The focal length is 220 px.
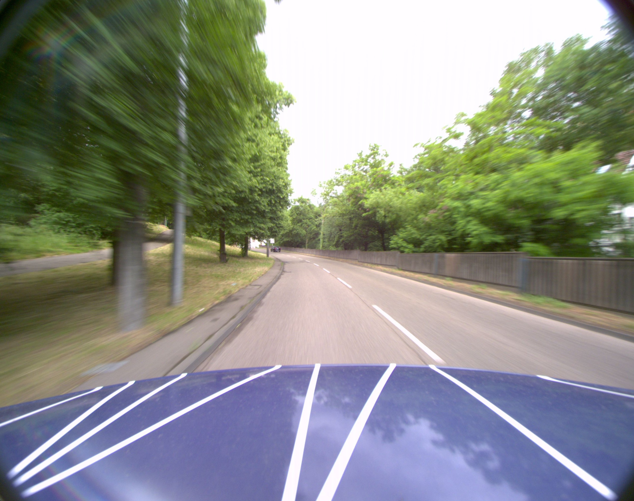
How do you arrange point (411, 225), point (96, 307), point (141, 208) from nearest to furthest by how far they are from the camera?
point (141, 208), point (96, 307), point (411, 225)

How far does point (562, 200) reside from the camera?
7059 mm

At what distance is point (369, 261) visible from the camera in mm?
18866

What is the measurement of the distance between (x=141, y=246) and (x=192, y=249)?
2303 centimetres

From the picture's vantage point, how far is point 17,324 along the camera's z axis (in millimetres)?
4281

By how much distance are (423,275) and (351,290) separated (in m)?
4.22

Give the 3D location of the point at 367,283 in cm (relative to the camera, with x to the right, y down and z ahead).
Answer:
(243, 148, 1086)

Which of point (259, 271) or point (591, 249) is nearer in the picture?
point (591, 249)

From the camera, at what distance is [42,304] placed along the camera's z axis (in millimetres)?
5464

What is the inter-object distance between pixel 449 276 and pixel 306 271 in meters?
9.77

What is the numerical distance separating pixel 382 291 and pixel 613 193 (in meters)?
6.71

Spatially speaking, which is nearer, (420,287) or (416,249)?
(420,287)

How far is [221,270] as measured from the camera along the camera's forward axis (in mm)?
13678

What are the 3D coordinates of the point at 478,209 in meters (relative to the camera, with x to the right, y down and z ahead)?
(6.09, -1.64, 8.48)

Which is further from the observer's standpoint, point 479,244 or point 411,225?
point 411,225

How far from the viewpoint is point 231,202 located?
13275mm

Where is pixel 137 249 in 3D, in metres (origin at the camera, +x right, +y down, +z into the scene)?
(-3.11, -0.06, 3.84)

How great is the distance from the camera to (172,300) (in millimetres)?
6410

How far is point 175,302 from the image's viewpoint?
17.3ft

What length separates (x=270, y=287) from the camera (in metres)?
9.95

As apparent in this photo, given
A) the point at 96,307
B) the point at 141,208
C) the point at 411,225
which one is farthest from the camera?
the point at 411,225

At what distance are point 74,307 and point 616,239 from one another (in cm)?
1420

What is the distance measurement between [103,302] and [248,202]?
432 inches
